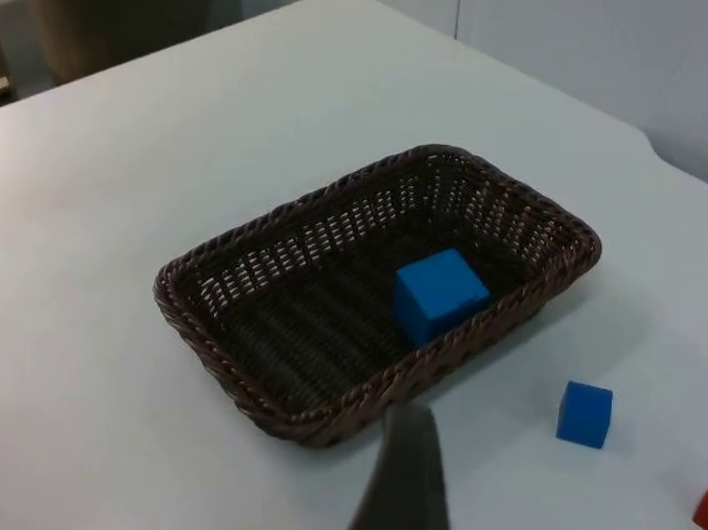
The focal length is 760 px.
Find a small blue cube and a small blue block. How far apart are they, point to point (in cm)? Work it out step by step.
Small blue cube: pixel (438, 293), depth ≈ 52.7 cm
Small blue block: pixel (586, 408), depth ≈ 50.0 cm
Offset across the image ≈ 11.8 cm
Depth offset = 52.7 - 50.0 = 2.7 cm
Total distance = √(offset across the image² + depth offset²) = √(11.8² + 2.7²) = 12.1 cm
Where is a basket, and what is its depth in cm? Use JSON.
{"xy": [280, 301], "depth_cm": 60.0}
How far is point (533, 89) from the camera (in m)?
0.854
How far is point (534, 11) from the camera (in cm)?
82.8
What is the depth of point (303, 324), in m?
0.582
